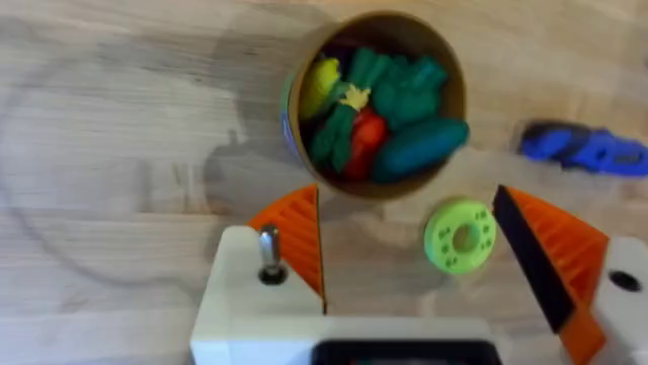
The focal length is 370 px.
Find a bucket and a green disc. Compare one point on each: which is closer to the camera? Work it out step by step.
Bucket: pixel (392, 30), depth ≈ 27.1 cm
Green disc: pixel (460, 233), depth ≈ 43.2 cm
Depths: 27.1 < 43.2
Closer to the camera: bucket
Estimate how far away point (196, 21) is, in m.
0.298
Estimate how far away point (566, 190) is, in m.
0.480
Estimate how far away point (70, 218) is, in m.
0.299
